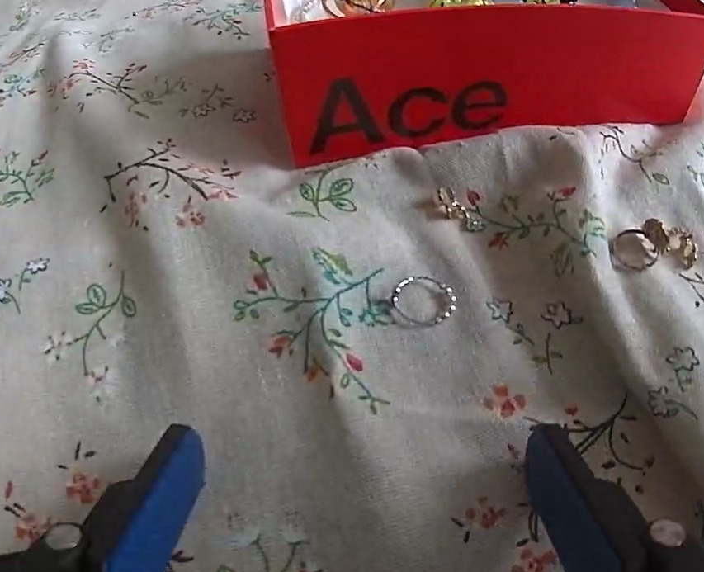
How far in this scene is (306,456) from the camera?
0.119m

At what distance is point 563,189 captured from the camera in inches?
6.04

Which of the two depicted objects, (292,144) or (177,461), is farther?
(292,144)

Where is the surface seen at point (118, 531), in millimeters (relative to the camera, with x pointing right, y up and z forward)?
(-40, -41, 72)

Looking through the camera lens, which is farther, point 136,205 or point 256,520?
point 136,205

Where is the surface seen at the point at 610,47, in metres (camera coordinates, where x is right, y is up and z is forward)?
(0.093, 0.087, 0.153)

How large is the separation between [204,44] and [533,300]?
0.195 m

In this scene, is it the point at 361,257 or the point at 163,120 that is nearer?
the point at 361,257

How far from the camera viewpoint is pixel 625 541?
0.220ft

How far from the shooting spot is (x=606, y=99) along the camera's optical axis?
0.173 m

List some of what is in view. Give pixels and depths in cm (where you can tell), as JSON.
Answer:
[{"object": "red box", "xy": [499, 63], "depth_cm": 15.5}, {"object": "thin silver ring", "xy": [422, 300]}]

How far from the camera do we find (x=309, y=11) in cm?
18.2

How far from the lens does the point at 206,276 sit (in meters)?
0.146

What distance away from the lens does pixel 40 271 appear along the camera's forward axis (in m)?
0.150

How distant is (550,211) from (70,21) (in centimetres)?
33.1

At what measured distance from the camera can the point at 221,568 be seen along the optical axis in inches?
3.98

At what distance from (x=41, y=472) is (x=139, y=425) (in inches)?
1.29
